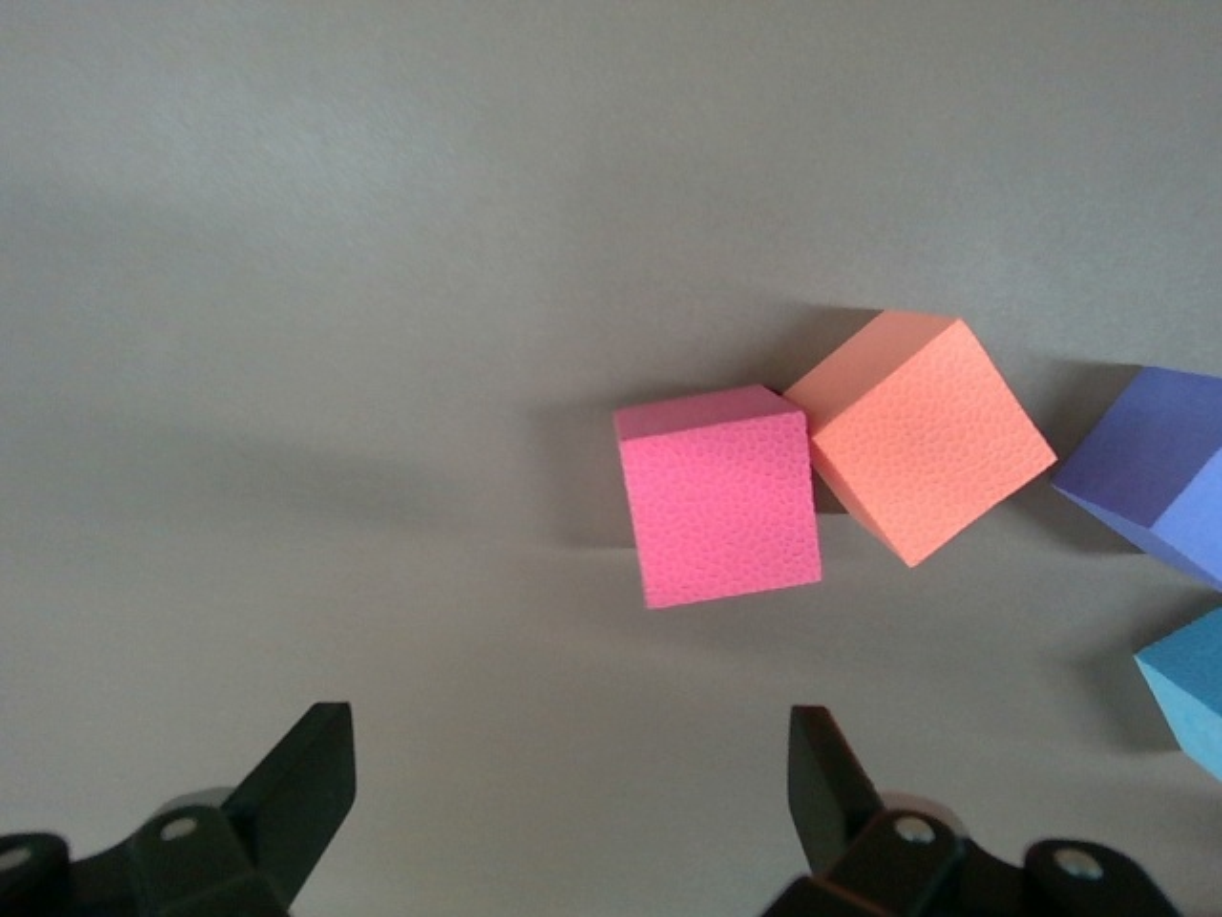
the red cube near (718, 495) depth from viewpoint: 10 in
